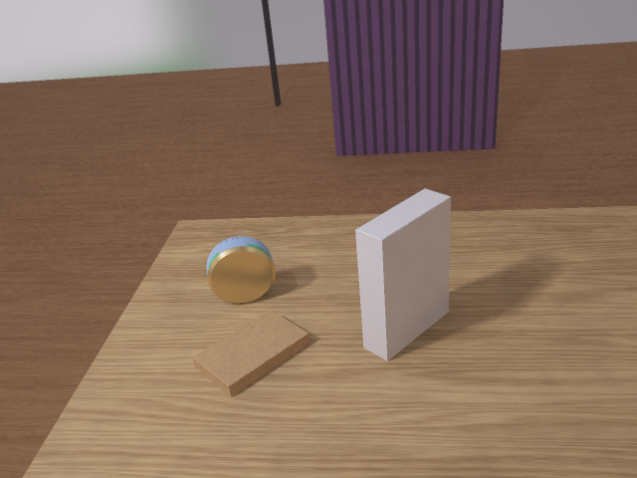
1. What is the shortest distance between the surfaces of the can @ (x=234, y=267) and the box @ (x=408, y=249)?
0.151 m
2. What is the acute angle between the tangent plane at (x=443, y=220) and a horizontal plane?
90 deg
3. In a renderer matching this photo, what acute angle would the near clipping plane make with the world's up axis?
30 deg
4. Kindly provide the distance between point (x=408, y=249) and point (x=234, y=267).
0.234 m
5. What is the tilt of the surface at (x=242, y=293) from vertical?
0 deg
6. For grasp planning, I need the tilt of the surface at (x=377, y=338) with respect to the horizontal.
90 deg
